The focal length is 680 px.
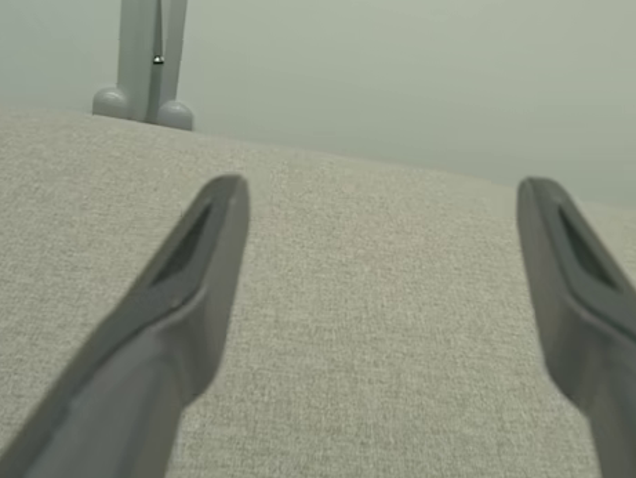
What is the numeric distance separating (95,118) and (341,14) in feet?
1.07

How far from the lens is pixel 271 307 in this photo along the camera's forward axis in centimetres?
29.6

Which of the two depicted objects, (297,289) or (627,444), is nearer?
(627,444)

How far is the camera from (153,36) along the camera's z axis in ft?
2.21

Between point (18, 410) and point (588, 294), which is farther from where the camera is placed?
point (18, 410)

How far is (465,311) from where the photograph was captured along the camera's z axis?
1.044 ft

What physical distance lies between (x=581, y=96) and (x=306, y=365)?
562 mm

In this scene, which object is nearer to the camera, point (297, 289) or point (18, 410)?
point (18, 410)

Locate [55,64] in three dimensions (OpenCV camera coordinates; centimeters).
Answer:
(-26.5, -17.8, 68.4)

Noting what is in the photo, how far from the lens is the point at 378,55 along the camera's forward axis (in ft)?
2.26

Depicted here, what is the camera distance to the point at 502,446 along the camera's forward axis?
25.7 centimetres

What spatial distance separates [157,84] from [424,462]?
0.56 metres

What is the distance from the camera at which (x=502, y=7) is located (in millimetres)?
657

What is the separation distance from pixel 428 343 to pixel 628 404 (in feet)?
0.75

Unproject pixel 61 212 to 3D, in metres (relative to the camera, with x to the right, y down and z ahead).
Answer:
(-0.121, -0.013, 0.328)

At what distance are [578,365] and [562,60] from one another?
67.9cm

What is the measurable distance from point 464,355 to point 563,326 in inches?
8.58

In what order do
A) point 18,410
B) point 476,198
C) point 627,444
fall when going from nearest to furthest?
point 627,444 < point 18,410 < point 476,198

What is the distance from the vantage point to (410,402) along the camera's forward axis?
0.873 feet

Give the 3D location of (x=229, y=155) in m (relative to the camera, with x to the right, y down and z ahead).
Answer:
(-0.053, -0.052, 0.418)

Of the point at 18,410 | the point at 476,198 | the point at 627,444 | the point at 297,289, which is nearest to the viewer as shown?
the point at 627,444

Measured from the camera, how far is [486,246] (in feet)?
1.22

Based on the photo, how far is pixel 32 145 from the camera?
38.0cm
